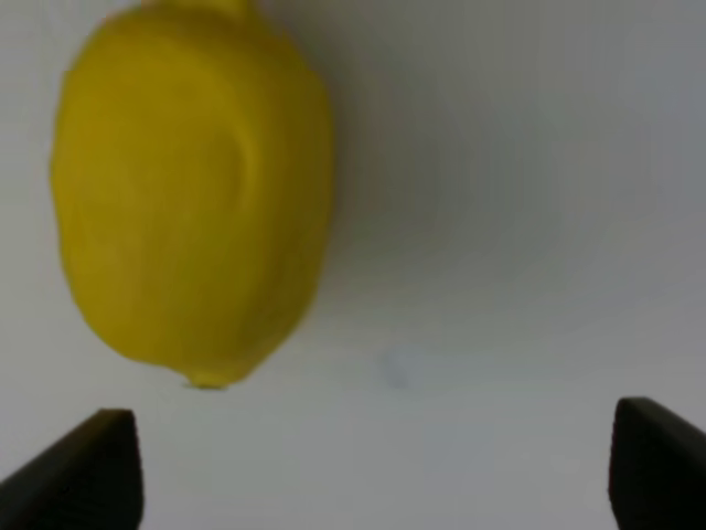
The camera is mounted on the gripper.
**Question:** How far is it from the fingertips to the lemon at x=193, y=200? (Unit: centimetres) A rough figure will do.
**Answer:** 6 centimeters.

